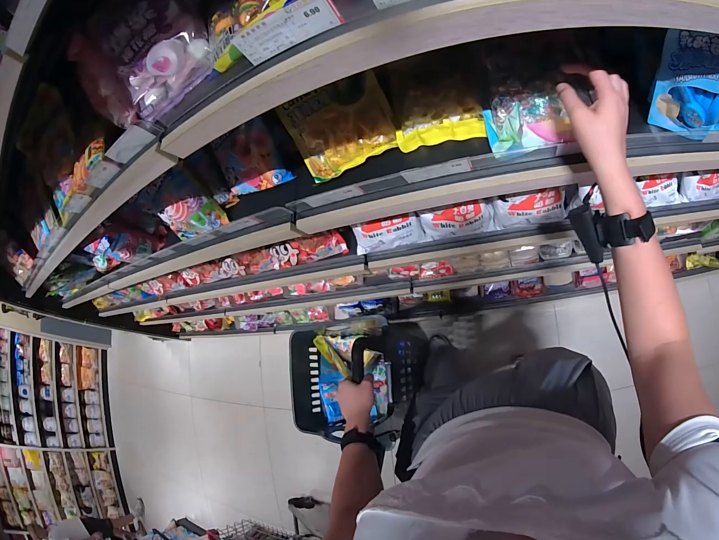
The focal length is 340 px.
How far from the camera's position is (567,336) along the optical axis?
3.786 ft

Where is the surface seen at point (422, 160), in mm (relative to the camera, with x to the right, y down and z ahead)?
(90, -163, 476)

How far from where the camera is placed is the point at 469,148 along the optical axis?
44.2 cm

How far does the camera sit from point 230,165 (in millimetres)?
575

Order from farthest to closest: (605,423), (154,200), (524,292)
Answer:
(524,292) > (154,200) > (605,423)

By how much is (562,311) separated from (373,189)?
3.587ft

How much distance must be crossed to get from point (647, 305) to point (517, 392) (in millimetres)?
206

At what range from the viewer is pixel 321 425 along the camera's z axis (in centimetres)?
118.5

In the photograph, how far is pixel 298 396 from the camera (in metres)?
1.13

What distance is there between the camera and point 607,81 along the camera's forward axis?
0.24 metres

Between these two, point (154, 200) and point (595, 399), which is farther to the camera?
point (154, 200)

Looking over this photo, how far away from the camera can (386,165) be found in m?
0.49

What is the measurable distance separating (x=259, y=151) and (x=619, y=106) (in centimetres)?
53.0

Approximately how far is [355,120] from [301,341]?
886 millimetres

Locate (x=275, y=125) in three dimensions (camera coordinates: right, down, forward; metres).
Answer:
(-0.160, -0.253, 0.555)

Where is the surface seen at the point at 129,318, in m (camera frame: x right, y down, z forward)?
(-1.371, 0.274, 1.632)

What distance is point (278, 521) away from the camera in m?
1.56

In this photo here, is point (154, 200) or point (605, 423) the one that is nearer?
point (605, 423)

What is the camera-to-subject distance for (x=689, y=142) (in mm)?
275

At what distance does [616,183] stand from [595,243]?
83 mm

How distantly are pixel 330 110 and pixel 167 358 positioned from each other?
7.940ft

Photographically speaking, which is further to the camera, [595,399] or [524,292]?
[524,292]

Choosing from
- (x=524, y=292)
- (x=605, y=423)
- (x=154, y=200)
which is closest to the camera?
(x=605, y=423)
